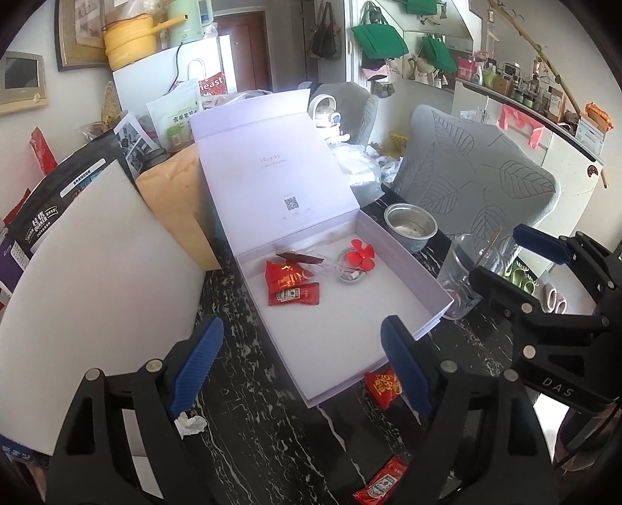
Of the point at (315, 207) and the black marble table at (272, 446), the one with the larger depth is the point at (315, 207).
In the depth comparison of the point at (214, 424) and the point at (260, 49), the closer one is the point at (214, 424).
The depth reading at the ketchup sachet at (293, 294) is 34.7 cm.
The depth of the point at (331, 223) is 39.3 cm.
